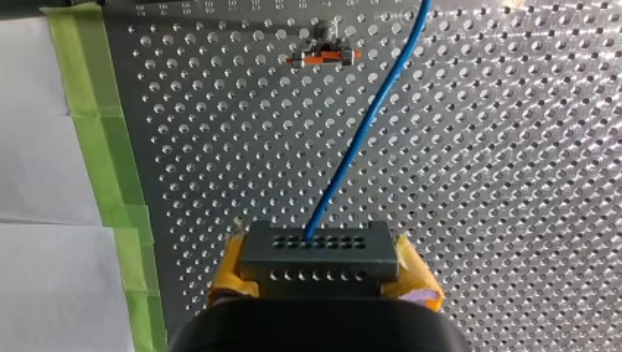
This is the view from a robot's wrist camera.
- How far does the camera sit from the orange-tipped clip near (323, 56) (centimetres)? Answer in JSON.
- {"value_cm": 23.7}
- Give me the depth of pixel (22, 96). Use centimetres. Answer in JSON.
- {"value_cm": 41.6}
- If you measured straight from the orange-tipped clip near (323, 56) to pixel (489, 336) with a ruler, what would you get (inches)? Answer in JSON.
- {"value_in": 16.4}
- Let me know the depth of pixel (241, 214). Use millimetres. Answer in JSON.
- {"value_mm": 458}
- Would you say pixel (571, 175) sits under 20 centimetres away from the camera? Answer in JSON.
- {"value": false}
